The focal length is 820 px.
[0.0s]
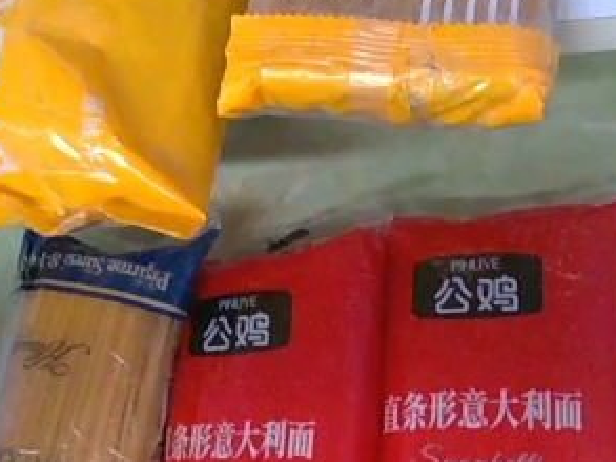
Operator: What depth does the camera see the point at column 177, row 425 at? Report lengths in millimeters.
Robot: 265 mm
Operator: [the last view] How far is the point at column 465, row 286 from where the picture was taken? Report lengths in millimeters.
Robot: 250 mm
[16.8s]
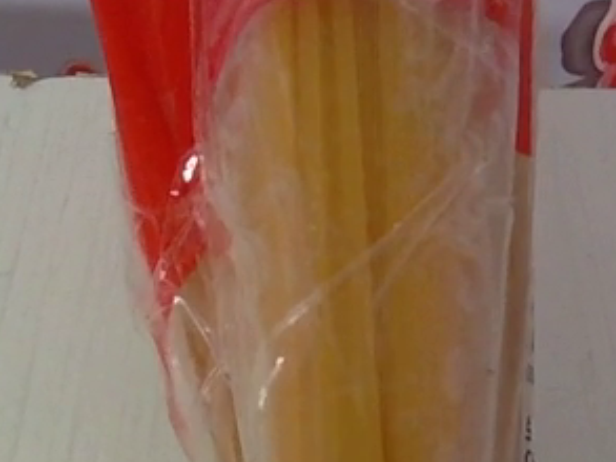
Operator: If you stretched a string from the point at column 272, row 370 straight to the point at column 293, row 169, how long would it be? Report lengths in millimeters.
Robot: 19 mm
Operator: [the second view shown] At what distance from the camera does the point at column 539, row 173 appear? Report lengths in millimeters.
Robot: 205 mm
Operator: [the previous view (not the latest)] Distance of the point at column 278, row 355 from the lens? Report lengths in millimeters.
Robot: 257 mm
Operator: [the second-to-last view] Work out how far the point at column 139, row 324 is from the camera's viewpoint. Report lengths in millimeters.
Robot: 282 mm
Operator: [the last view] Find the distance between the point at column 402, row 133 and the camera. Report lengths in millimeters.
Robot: 78 mm
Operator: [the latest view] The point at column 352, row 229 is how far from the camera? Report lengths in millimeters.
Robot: 75 mm
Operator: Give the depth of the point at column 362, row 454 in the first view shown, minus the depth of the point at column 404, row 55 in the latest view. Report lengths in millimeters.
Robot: 161 mm
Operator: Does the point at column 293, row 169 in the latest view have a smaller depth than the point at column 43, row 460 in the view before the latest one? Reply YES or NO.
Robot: YES
